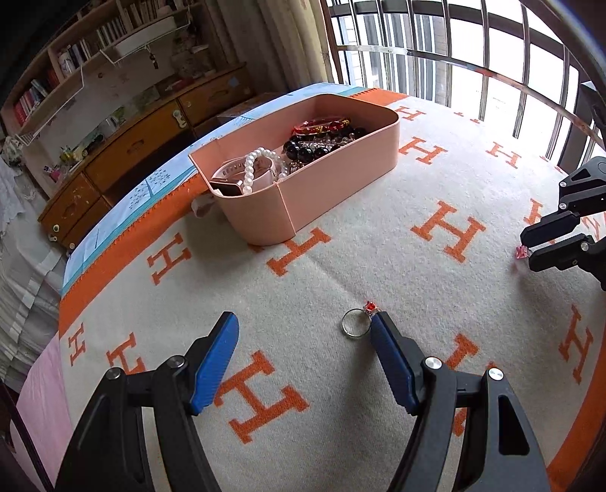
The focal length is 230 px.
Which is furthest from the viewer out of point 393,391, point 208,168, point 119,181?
point 119,181

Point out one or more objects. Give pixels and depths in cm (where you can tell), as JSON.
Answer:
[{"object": "barred window", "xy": [473, 56]}, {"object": "pink stone", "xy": [522, 251]}, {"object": "pink box", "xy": [341, 181], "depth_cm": 16.6}, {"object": "red stone", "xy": [356, 322], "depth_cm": 12.6}]

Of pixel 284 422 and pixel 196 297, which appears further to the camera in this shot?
pixel 196 297

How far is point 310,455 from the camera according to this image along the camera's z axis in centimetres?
8.8

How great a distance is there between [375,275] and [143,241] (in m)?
0.24

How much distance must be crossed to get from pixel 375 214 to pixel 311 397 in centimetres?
13.3

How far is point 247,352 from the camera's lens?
0.13 metres

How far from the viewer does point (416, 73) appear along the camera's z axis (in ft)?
1.66

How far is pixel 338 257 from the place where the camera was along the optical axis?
0.15m

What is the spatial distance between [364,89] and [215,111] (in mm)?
763

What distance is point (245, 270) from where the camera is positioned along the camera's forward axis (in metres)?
0.16

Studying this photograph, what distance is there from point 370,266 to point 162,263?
0.18m

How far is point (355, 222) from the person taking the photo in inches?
6.58

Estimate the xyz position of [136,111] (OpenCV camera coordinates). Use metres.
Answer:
(-0.990, -0.872, 0.925)

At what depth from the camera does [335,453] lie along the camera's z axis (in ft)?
0.28

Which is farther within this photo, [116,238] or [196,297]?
[116,238]

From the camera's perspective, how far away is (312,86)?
0.42 meters

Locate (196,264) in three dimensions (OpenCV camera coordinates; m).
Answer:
(-0.087, 0.006, 0.179)
